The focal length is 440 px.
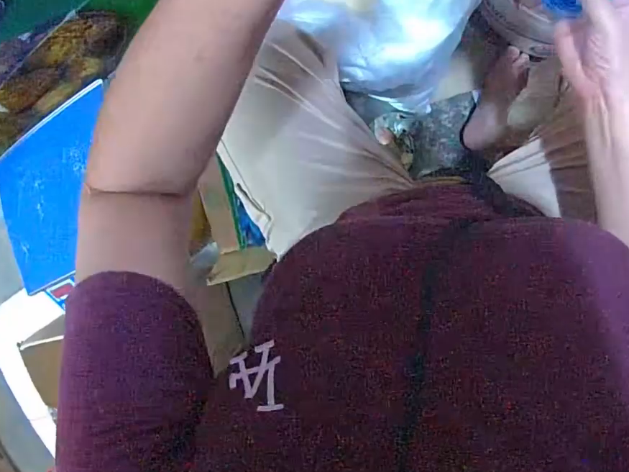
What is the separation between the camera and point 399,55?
1.667ft

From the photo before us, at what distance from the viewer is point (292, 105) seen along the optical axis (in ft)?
1.454

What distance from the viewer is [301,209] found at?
0.472 metres

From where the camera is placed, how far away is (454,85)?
782 mm

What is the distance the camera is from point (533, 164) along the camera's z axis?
0.432 m

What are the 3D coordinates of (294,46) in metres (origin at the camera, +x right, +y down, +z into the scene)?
(-0.032, -0.191, 0.432)

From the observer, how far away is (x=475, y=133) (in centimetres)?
72.2

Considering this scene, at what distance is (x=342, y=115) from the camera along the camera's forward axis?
18.08 inches

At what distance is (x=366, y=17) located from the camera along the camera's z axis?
0.497 meters

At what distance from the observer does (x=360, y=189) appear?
470 millimetres

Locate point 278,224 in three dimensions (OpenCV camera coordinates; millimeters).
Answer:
(-39, -12, 475)

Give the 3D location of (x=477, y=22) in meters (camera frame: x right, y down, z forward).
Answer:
(0.260, -0.383, 0.681)
